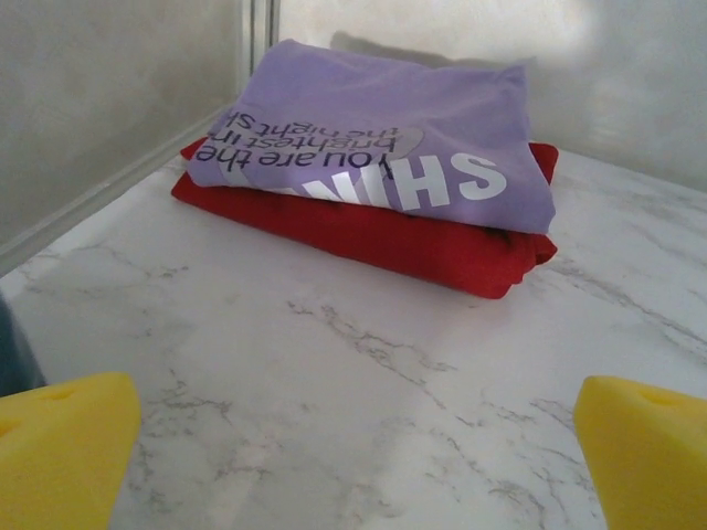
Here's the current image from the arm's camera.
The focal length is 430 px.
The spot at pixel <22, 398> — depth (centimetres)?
7.9 centimetres.

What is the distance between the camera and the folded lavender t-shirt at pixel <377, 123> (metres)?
0.292 metres.

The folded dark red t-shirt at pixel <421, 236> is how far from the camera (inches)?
9.8 inches.

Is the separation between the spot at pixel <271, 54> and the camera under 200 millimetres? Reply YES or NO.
NO.

